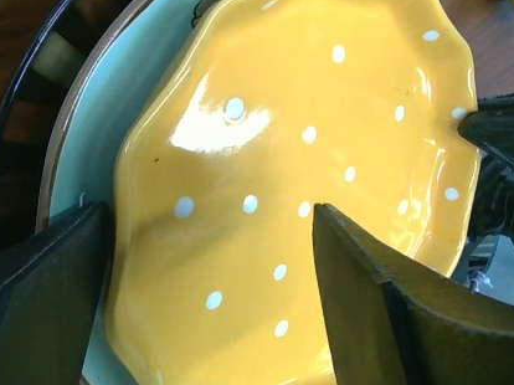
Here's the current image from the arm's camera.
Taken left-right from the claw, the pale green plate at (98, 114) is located 0.03m to the left.
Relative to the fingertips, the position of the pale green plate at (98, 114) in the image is higher.
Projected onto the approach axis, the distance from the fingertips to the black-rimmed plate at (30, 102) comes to 0.01m.
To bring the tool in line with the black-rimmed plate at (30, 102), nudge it left.
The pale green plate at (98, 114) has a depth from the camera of 0.13m.
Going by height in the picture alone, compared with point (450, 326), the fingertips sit higher.
